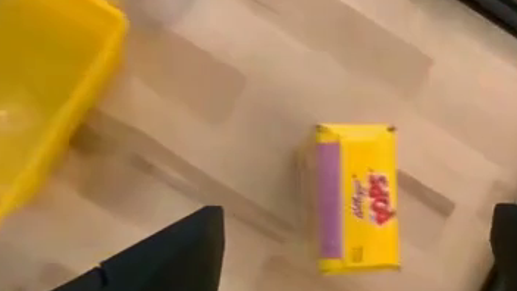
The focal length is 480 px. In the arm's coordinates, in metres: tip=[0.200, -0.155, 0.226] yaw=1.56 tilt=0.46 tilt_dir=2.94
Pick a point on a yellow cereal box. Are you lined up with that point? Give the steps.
Yellow cereal box: at (351, 157)
Going straight down, the gripper lands at: (322, 213)
Error right in the image ≈ 0.013 m
Error up in the image ≈ 0.026 m
Image right, in the arm's axes = (cos(yaw), sin(yaw)) = (cos(1.56), sin(1.56)) = (0.011, 1.000)
Image up, in the arm's axes = (-sin(yaw), cos(yaw)) = (-1.000, 0.011)
Move = error right · image right + error up · image up = 0.013 · (0.011, 1.000) + 0.026 · (-1.000, 0.011) = (-0.026, 0.013) m
Target = tip + move = (0.200, -0.155) + (-0.026, 0.013) = (0.174, -0.142) m
Length of the move = √((-0.026)² + 0.013²) = 0.029 m
Lined up (within 0.02 m)? 0.029 ≥ 0.02, so no
